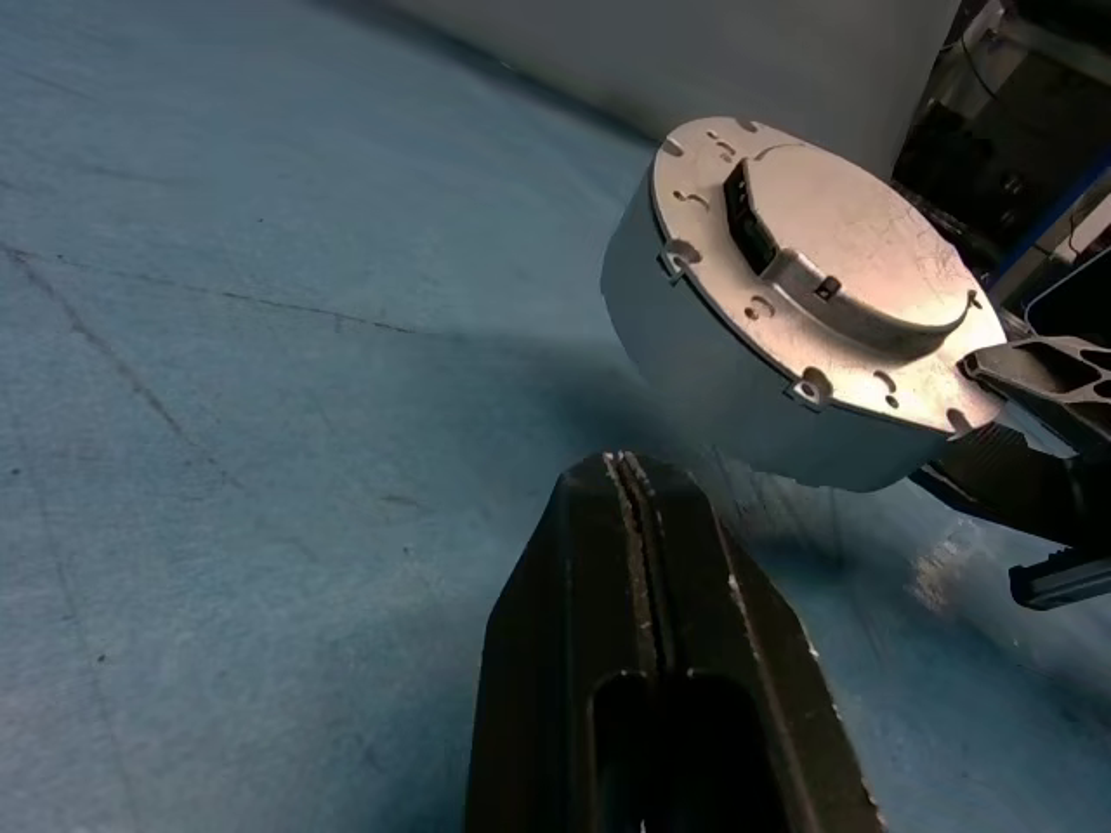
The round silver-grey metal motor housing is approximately 83mm in width.
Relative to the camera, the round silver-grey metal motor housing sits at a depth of 131mm.
